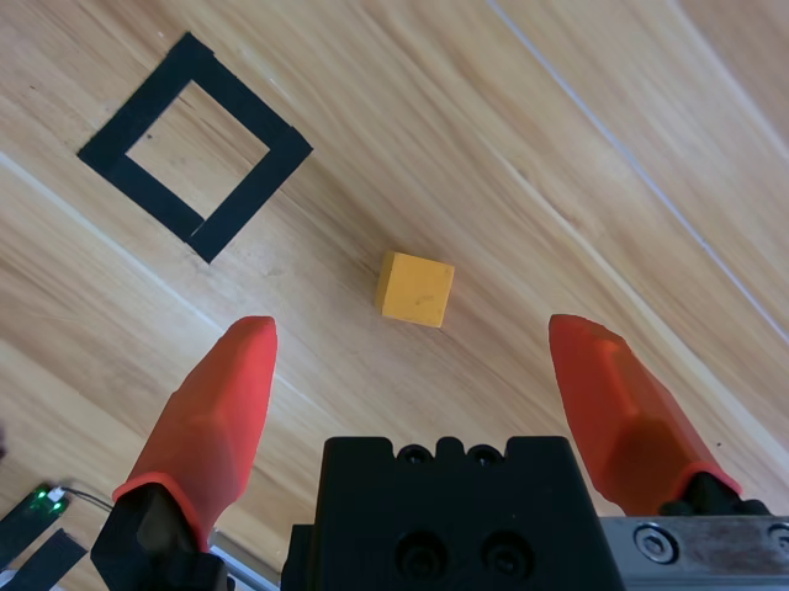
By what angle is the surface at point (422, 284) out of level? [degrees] 1°
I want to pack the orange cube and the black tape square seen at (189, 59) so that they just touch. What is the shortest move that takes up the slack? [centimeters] 8.0 centimetres
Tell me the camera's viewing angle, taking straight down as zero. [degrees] 12°
